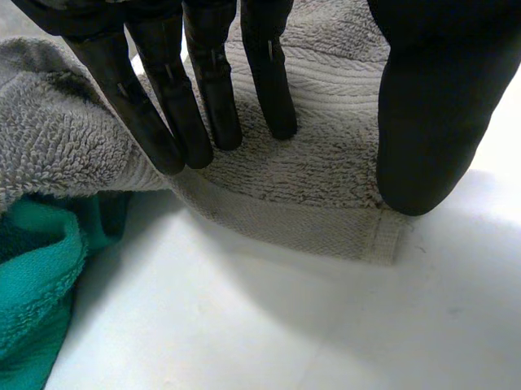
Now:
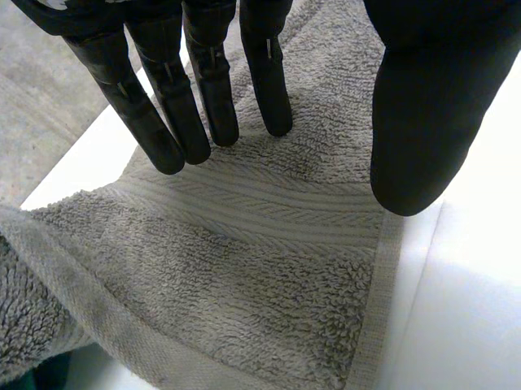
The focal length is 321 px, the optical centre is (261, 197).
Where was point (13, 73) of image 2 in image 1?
out of view
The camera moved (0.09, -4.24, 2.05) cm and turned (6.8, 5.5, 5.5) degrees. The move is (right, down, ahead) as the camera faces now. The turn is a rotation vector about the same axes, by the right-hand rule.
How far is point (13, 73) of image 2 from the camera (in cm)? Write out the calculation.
Same point in image 1: out of view, so can't triangulate
Depth: about 43.8 cm
